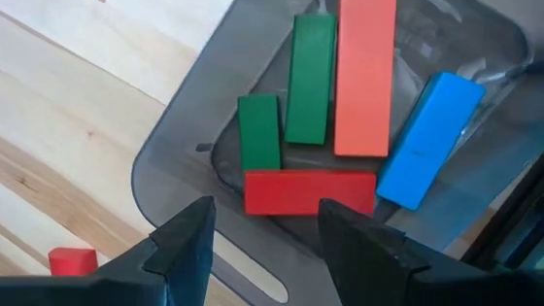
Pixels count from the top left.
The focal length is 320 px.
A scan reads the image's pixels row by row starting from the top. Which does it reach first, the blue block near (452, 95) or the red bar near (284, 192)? the blue block
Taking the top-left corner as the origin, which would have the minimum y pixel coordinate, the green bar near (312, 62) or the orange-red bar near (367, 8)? the orange-red bar
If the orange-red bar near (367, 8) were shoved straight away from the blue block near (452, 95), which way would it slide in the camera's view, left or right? left
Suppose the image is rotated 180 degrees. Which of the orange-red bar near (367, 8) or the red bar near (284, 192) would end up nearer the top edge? the red bar
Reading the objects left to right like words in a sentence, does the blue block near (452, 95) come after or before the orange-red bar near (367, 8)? after
